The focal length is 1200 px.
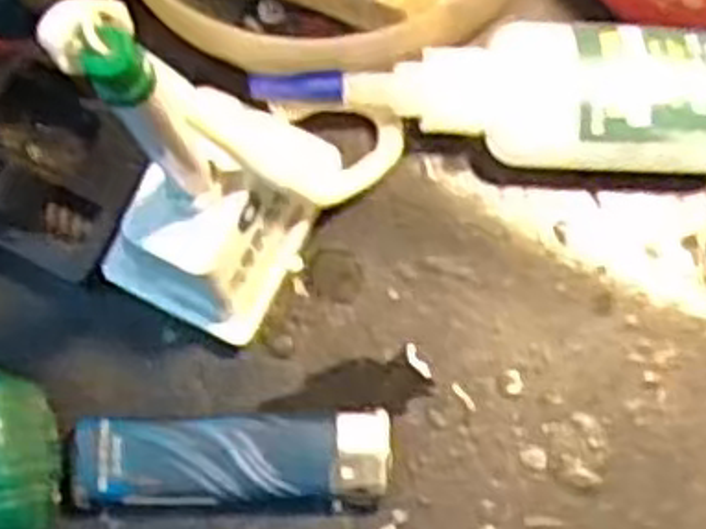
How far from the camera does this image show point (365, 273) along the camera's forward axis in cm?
32.6

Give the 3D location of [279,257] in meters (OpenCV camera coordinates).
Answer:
(-0.020, -0.002, 0.320)

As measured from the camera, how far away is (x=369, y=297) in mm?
325

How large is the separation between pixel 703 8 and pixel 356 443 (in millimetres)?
145

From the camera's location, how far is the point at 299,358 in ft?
1.06

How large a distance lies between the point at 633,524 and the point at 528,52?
0.13 meters

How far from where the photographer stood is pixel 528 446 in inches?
12.49

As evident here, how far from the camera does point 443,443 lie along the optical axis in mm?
318

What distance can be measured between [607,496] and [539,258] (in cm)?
6.6

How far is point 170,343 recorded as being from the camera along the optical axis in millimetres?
325

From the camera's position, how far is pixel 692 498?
315 mm

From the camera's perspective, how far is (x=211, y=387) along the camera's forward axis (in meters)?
0.32

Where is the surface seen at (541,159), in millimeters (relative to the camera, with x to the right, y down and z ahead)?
(49, -28, 317)

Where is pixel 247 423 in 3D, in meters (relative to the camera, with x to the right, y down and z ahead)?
(-0.027, 0.041, 0.312)

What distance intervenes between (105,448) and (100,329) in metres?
0.03

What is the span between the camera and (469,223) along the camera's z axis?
1.080 ft

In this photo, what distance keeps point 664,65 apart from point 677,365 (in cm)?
7.9

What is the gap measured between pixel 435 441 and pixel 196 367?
67 millimetres
